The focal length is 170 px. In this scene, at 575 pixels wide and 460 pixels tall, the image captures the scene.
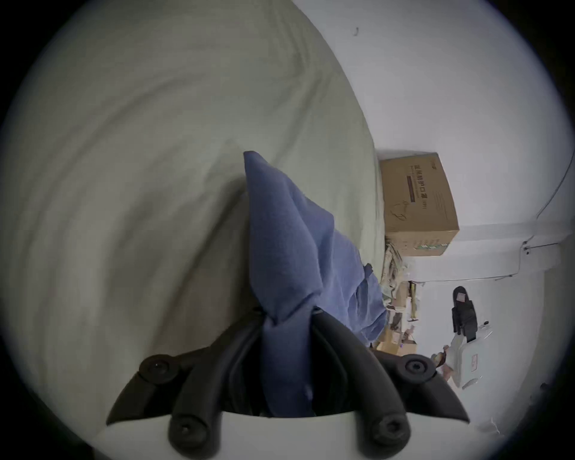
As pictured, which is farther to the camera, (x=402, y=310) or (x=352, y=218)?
(x=402, y=310)

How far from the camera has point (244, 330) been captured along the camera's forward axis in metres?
0.072

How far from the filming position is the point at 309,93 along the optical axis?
198mm

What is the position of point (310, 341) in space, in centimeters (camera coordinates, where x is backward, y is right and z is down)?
(-7.2, 1.1, 5.5)

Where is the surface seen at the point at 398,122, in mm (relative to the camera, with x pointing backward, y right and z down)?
(-762, 682, -669)

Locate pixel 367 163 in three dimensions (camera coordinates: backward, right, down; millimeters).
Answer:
(-529, 278, -236)

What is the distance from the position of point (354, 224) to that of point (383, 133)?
98.5 centimetres

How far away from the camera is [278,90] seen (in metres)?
0.140

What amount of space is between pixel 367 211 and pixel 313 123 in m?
0.324

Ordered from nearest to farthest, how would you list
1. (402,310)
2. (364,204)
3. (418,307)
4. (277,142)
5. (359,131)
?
(277,142)
(364,204)
(359,131)
(402,310)
(418,307)

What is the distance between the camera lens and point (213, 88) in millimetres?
83

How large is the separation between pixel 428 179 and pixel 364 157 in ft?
2.530

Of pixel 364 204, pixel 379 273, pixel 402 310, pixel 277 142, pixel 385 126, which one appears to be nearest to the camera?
pixel 277 142

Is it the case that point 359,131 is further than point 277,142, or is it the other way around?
point 359,131

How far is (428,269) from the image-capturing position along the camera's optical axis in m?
2.224

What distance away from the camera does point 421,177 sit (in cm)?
88.7

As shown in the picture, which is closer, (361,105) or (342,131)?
(342,131)

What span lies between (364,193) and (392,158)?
966 mm

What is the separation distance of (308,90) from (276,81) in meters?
0.086

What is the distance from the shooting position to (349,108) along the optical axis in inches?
17.01

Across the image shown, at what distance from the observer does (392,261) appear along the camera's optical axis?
0.867m

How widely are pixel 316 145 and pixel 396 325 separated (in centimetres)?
199.5

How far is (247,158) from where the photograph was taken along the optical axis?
10.5 cm
